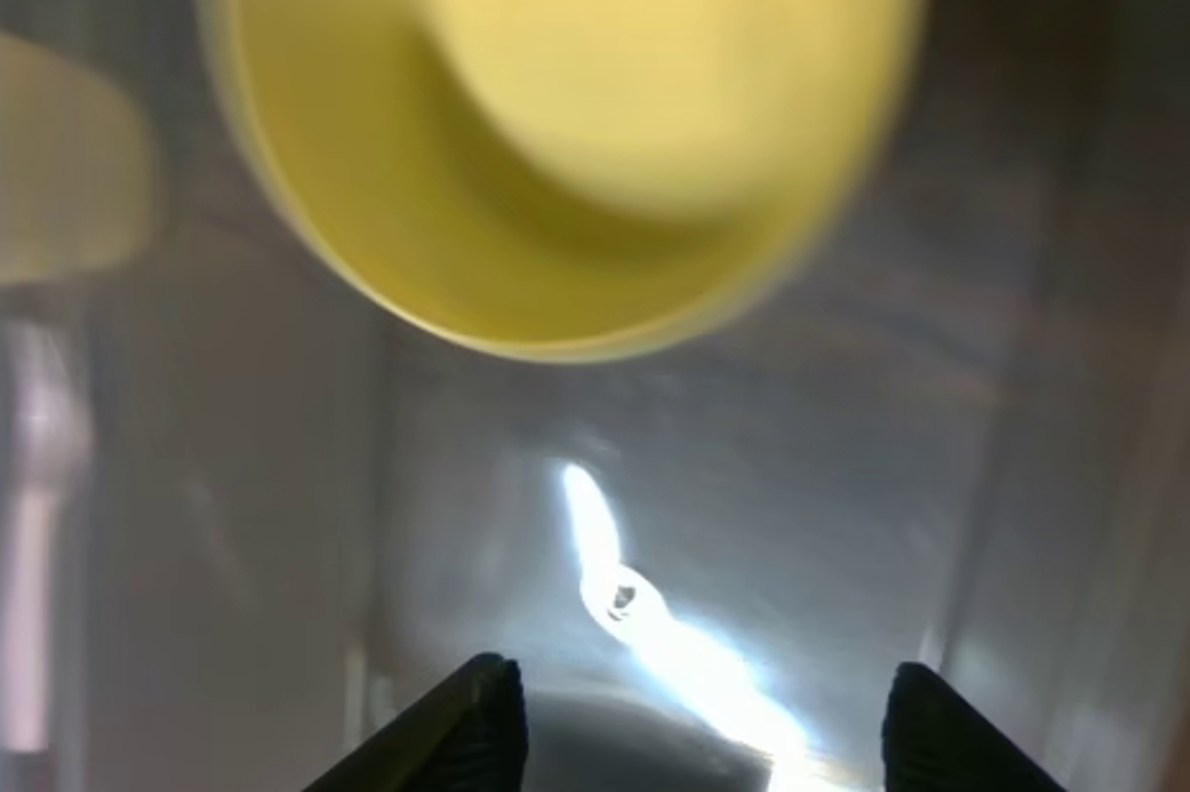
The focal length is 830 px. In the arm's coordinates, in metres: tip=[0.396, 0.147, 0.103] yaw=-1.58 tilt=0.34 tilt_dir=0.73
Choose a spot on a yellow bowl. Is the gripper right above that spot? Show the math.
Yellow bowl: pixel (391, 218)
Where the gripper would land: (803, 488)
Offset right in the picture ≈ -0.073 m
Offset up in the picture ≈ 0.061 m
Picture right, in the arm's axes = (cos(yaw), sin(yaw)) = (cos(-1.58), sin(-1.58)) = (-0.009, -1.000)
Picture up, in the arm's axes = (-sin(yaw), cos(yaw)) = (1.000, -0.009)
Move = offset right * picture right + offset up * picture up = -0.073 * (-0.009, -1.000) + 0.061 * (1.000, -0.009) = (0.062, 0.072) m
Goal = tip + move = (0.396, 0.147) + (0.062, 0.072) = (0.458, 0.219) m
Distance to move = sqrt(0.062^2 + 0.072^2) = 0.095 m
Lined up (within 0.02 m)? 0.095 >= 0.02, so no
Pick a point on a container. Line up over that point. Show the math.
Container: pixel (925, 473)
Where the gripper would land: (803, 488)
Offset right in the picture ≈ 0.028 m
Offset up in the picture ≈ 0.005 m
Picture right, in the arm's axes = (cos(yaw), sin(yaw)) = (cos(-1.58), sin(-1.58)) = (-0.009, -1.000)
Picture up, in the arm's axes = (-sin(yaw), cos(yaw)) = (1.000, -0.009)
Move = offset right * picture right + offset up * picture up = 0.028 * (-0.009, -1.000) + 0.005 * (1.000, -0.009) = (0.005, -0.028) m
Goal = tip + move = (0.396, 0.147) + (0.005, -0.028) = (0.401, 0.119) m
Distance to move = sqrt(0.005^2 + (-0.028)^2) = 0.028 m
Lined up before the move (within 0.02 m)? 0.028 >= 0.02, so no
